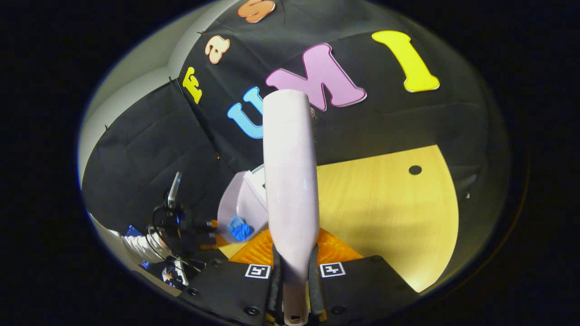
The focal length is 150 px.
please estimate depth for the broom at (290, 181)
Report lengths in mm. Roughly is fine.
The camera is 93 mm from the broom at (290, 181).
What's the depth of the yellow round table at (385, 208) in this frame, in mm? Roughly is fine.
The camera is 343 mm from the yellow round table at (385, 208).
Find the distance between the point at (373, 229) and the camera. Report lengths in mm. Roughly is fine.
Somewhere near 316 mm.
Need to know the nearer one: the point at (287, 117) or the point at (381, 235).
Pretty sure it's the point at (287, 117).
Find the distance between the point at (373, 229) and the yellow round table at (385, 208). Report lengths in mm. Roughly is fine.
I'd say 81 mm.
What's the camera depth reading for the point at (325, 188), in mm? Roughly is fine.
The point at (325, 188) sits about 561 mm away.
How far is the point at (343, 152) from me, looking through this camera, in mm? Roughly is fine.
It's about 597 mm away.
